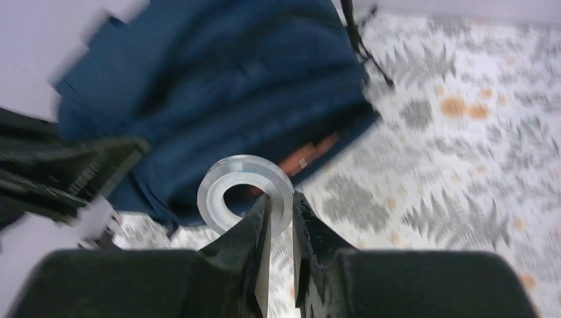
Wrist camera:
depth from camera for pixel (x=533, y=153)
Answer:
450 millimeters
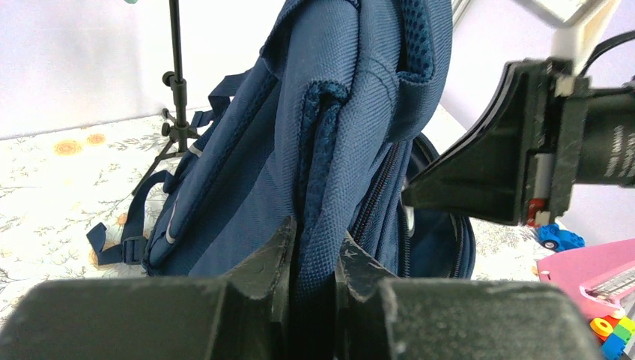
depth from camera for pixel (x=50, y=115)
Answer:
493 millimeters
